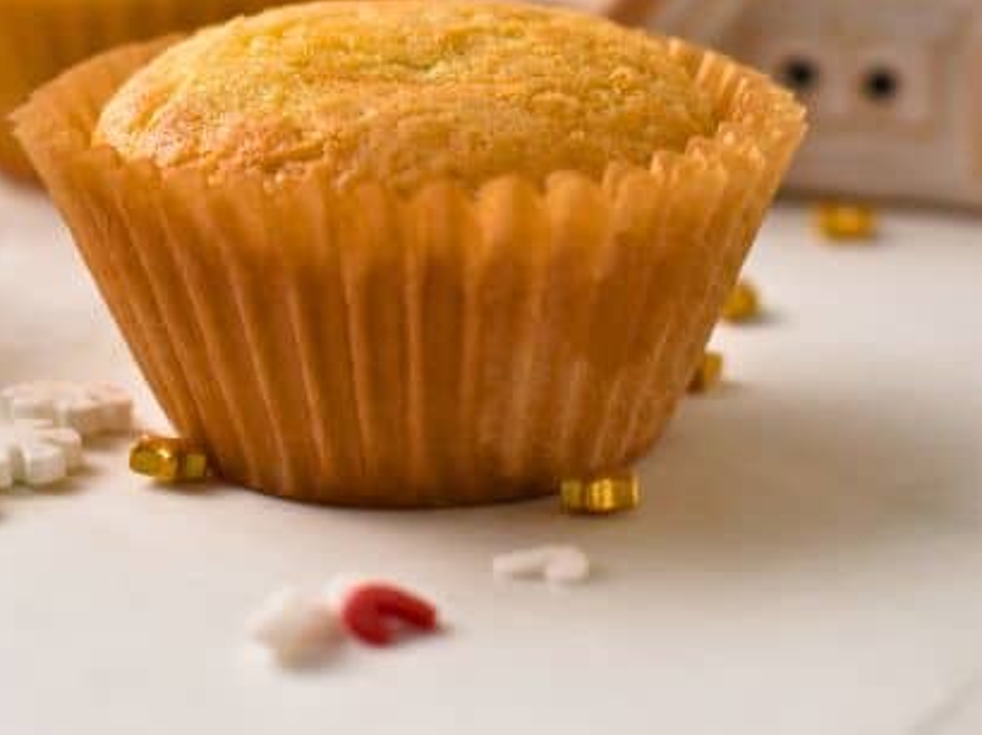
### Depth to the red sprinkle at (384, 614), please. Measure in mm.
330 mm

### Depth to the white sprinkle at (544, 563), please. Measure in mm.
341 mm

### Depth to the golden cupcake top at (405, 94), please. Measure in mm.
353 mm

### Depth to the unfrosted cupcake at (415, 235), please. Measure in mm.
339 mm

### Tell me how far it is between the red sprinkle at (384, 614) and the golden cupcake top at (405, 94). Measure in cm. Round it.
5 cm

